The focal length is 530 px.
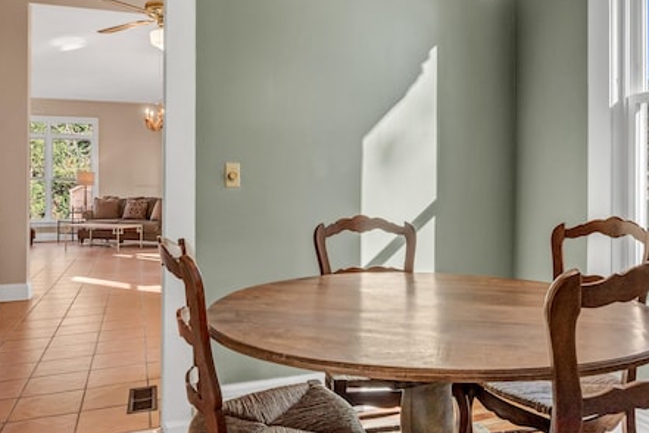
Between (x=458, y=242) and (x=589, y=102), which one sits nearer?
(x=589, y=102)

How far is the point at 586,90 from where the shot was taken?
2.61 metres

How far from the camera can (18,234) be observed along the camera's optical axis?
202 inches

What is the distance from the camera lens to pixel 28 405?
2.79 m

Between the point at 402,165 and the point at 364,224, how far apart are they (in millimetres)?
790

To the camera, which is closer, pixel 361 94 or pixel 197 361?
pixel 197 361

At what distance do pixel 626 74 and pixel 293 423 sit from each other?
2153 millimetres

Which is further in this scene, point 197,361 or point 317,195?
point 317,195

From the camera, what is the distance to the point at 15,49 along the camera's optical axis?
16.3ft

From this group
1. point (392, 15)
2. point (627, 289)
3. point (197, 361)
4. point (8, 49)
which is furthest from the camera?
point (8, 49)

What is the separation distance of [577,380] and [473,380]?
18 centimetres

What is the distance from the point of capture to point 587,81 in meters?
2.58

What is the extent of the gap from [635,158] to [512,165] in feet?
2.64

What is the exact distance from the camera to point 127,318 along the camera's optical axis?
4.50m

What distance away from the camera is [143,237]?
10.0m

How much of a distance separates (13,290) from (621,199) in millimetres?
5133

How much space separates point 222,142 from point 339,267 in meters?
0.89

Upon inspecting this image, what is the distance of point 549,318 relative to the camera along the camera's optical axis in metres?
0.86

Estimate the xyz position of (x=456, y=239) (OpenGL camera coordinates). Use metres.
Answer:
(0.78, -0.13, -3.06)

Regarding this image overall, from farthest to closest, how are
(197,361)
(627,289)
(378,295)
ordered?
(378,295)
(197,361)
(627,289)

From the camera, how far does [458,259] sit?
3065 mm

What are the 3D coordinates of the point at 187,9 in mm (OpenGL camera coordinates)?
(-633, 963, -2455)

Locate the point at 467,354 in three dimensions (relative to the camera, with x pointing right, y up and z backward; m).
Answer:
(0.29, -0.28, -1.06)
